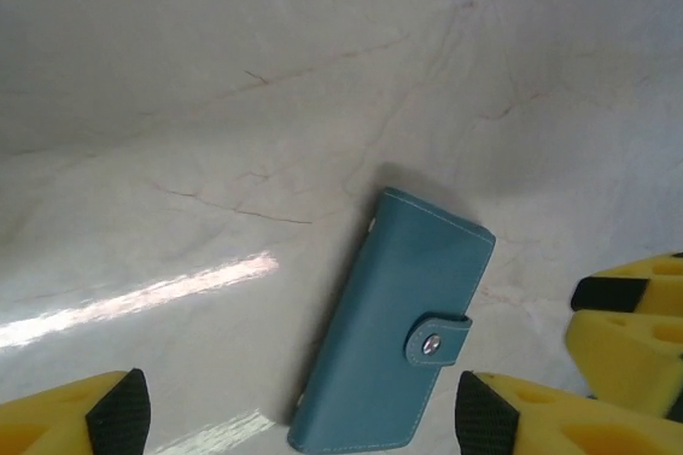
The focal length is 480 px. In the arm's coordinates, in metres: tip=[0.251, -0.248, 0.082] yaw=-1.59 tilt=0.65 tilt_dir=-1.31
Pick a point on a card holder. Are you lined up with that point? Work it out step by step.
Card holder: at (400, 325)
Going straight down, the gripper lands at: (174, 287)
Gap right in the picture ≈ 0.084 m
Gap up in the picture ≈ -0.033 m
Picture right, in the arm's axes = (cos(yaw), sin(yaw)) = (cos(-1.59), sin(-1.59)) = (-0.019, -1.000)
Picture up, in the arm's axes = (-sin(yaw), cos(yaw)) = (1.000, -0.019)
Move = gap right * picture right + gap up * picture up = 0.084 * (-0.019, -1.000) + (-0.033) * (1.000, -0.019) = (-0.035, -0.083) m
Goal = tip + move = (0.251, -0.248) + (-0.035, -0.083) = (0.216, -0.331) m
Length of the move = sqrt((-0.035)^2 + (-0.083)^2) = 0.090 m
Lined up (within 0.02 m)? 0.090 >= 0.02, so no
